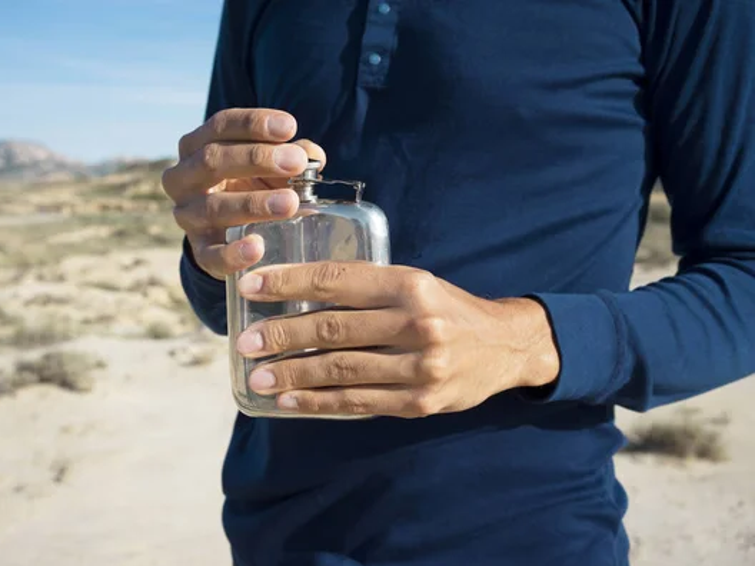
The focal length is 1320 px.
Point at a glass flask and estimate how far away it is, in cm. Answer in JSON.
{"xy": [300, 246], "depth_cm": 80.0}
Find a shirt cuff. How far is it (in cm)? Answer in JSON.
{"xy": [581, 349], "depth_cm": 80.5}
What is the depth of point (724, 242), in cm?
85.7
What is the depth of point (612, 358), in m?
0.82
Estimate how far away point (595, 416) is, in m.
0.90
